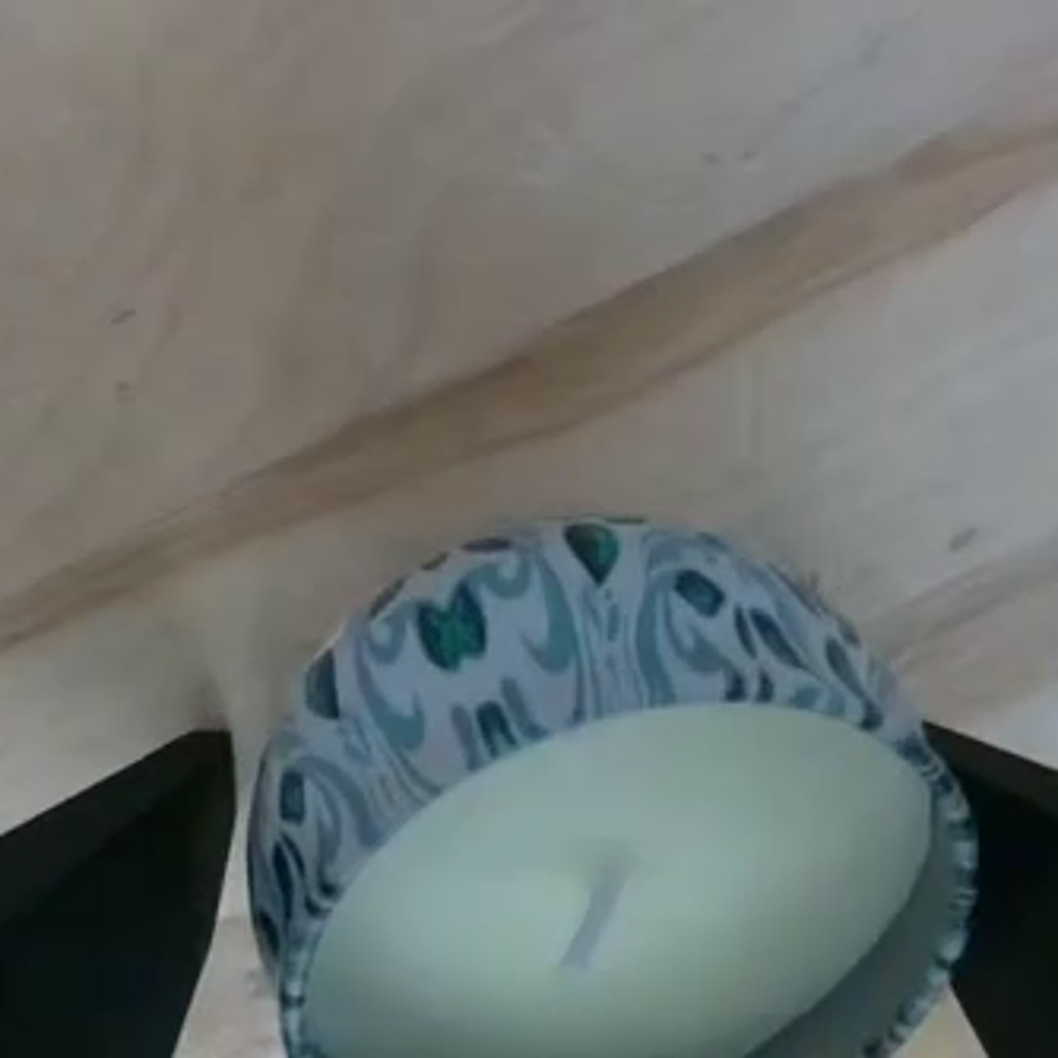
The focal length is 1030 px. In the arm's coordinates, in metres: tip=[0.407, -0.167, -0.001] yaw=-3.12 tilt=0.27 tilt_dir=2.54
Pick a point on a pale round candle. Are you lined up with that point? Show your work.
Pale round candle: at (641, 888)
Going straight down, the gripper lands at: (544, 759)
Gap right in the picture ≈ 0.004 m
Gap up in the picture ≈ -0.002 m
Picture right, in the arm's axes = (cos(yaw), sin(yaw)) = (cos(-3.12), sin(-3.12)) = (-1.000, -0.022)
Picture up, in the arm's axes = (-sin(yaw), cos(yaw)) = (0.022, -1.000)
Move = gap right × picture right + gap up × picture up = 0.004 × (-1.000, -0.022) + (-0.002) × (0.022, -1.000) = (-0.004, 0.002) m
Target = tip + move = (0.407, -0.167) + (-0.004, 0.002) = (0.403, -0.165) m
Length of the move = √((-0.004)² + 0.002²) = 0.004 m
Lined up (within 0.02 m)? 0.004 < 0.02, so yes
